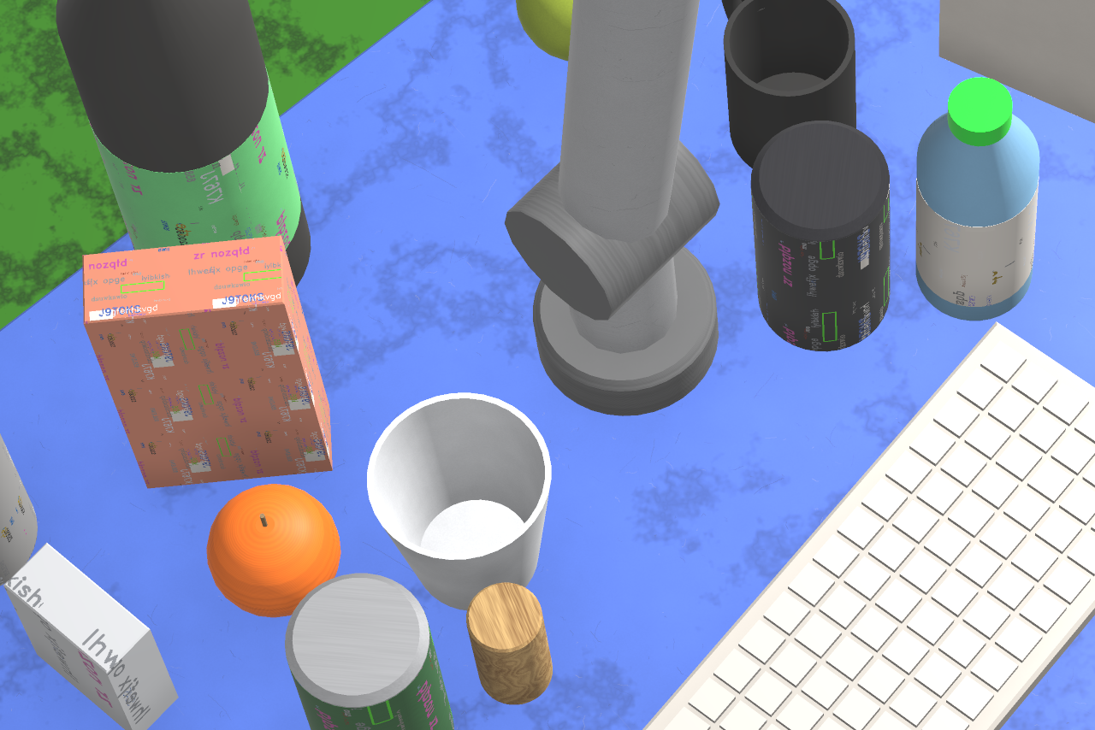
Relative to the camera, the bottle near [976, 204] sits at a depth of 1.88 meters.
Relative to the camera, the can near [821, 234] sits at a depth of 1.87 meters.
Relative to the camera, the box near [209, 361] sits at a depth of 1.86 meters.
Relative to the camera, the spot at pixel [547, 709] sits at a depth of 1.90 meters.
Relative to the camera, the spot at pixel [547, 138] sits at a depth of 2.05 meters.
